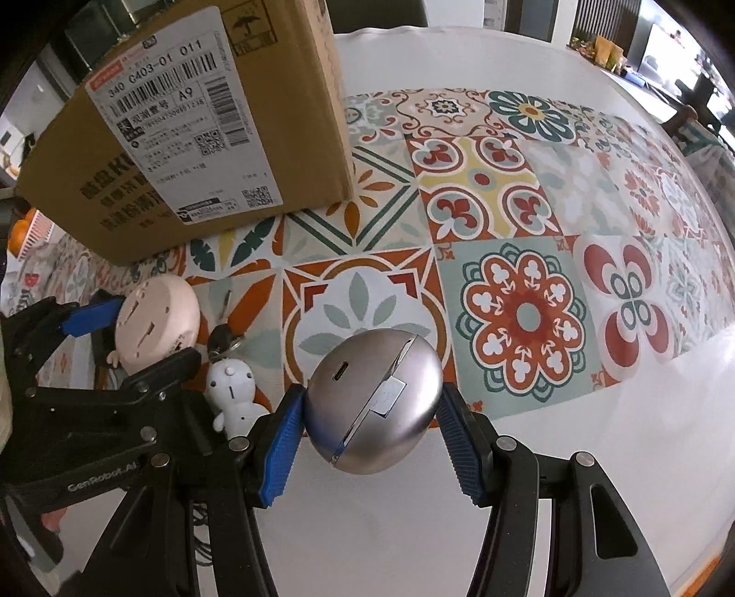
If you stretched a string from pixel (450,222) straight to pixel (322,246), how long would it be? I need it in centimetres. Tell me briefly.
Answer: The actual distance between pixel (450,222) and pixel (322,246) is close to 7.9 cm.
If you stretched a string from pixel (537,160) straight to pixel (392,514), how long would it be? I need it in centimetres. Tell me briefly.
Answer: The actual distance between pixel (537,160) and pixel (392,514) is close to 26.0 cm.
If you stretched a string from pixel (495,112) straight to pixel (460,233), how long would it be? I need it in centimetres. Tell me briefly.
Answer: The actual distance between pixel (495,112) and pixel (460,233) is close to 15.7 cm.
